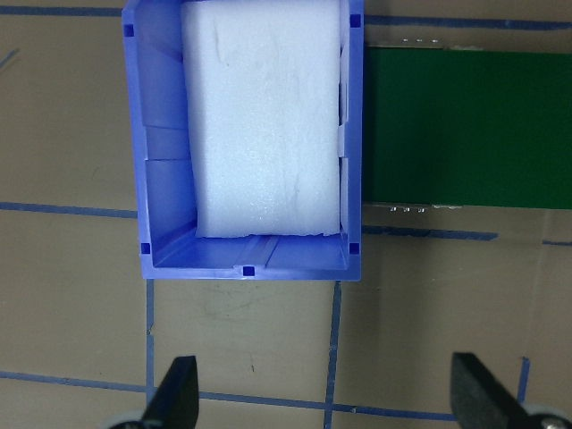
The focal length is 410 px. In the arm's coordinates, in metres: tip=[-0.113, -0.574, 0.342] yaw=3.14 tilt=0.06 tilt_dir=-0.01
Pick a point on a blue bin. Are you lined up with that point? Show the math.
Blue bin: pixel (173, 254)
Where the gripper would land: (319, 234)
Error right in the picture ≈ -0.148 m
Error up in the picture ≈ -0.009 m
Picture right, in the arm's axes = (cos(yaw), sin(yaw)) = (cos(3.14), sin(3.14)) = (-1.000, 0.002)
Picture up, in the arm's axes = (-sin(yaw), cos(yaw)) = (-0.002, -1.000)
Move = error right · picture right + error up · picture up = -0.148 · (-1.000, 0.002) + (-0.009) · (-0.002, -1.000) = (0.148, 0.009) m
Goal = tip + move = (-0.113, -0.574) + (0.148, 0.009) = (0.035, -0.565) m
Length of the move = √(0.148² + 0.009²) = 0.148 m
Lined up (within 0.02 m)? 0.148 ≥ 0.02, so no
